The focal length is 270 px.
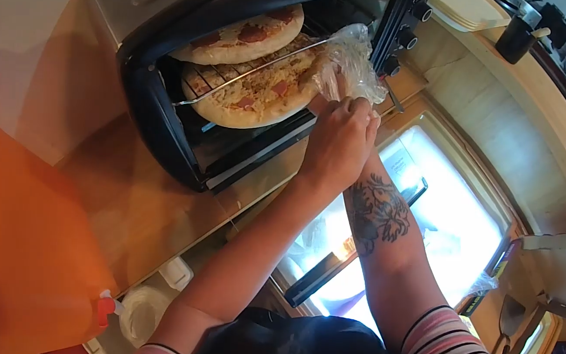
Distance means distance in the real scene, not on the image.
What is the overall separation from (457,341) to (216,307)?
25.2 cm

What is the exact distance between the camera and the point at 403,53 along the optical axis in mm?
646

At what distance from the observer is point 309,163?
282 millimetres

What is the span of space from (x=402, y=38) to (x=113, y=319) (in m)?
0.945

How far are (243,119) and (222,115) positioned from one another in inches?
1.19

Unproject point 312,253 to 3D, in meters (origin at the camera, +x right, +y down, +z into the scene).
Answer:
(0.069, 0.174, 0.593)

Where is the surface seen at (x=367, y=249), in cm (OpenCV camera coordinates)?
(10.0, 8.4, 29.8)

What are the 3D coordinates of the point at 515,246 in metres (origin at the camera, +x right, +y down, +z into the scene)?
(0.591, 0.162, 0.470)

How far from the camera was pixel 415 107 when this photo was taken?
660mm

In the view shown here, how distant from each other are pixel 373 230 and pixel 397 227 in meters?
0.029

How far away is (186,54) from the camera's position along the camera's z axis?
31.2 cm

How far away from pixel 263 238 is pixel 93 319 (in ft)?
0.998

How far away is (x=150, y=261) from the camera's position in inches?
16.22

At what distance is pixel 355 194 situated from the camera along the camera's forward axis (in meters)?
0.313

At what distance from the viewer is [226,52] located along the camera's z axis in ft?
1.014

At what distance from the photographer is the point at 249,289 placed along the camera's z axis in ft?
0.920

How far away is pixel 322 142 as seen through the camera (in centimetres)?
27.5
